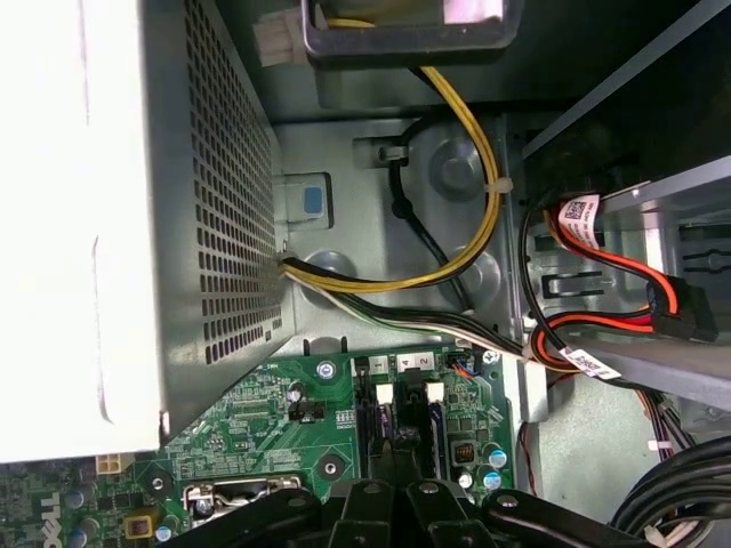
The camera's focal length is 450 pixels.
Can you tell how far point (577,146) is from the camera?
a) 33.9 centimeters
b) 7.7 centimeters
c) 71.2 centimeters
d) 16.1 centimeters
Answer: d
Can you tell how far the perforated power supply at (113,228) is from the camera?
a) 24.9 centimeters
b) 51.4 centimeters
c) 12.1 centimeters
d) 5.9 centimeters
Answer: d
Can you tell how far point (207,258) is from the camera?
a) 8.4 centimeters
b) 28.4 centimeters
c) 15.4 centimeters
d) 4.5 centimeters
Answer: a
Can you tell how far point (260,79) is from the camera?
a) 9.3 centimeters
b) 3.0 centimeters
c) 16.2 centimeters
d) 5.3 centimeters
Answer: c
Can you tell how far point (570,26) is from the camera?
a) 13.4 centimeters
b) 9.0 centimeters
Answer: a
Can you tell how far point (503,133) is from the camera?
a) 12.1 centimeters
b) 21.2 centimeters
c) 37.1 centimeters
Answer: b
